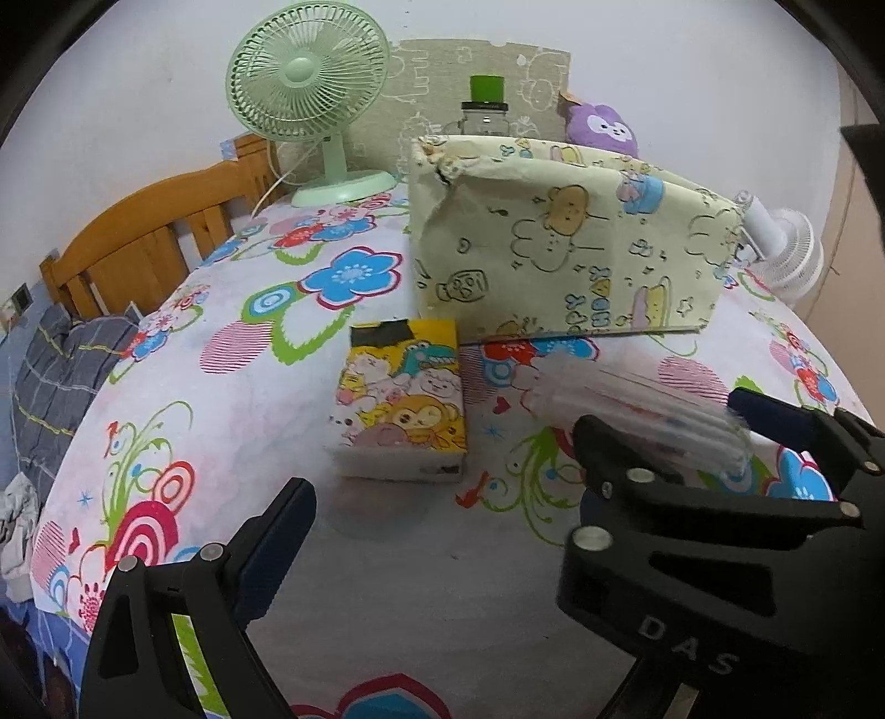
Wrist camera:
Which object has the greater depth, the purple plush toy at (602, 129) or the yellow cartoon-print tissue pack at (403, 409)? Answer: Between the purple plush toy at (602, 129) and the yellow cartoon-print tissue pack at (403, 409), the one lying at greater depth is the purple plush toy.
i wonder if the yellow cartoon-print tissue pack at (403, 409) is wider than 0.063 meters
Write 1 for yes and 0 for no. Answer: 0
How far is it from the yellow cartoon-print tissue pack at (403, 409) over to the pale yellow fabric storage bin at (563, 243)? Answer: The actual distance between the yellow cartoon-print tissue pack at (403, 409) and the pale yellow fabric storage bin at (563, 243) is close to 0.102 meters.
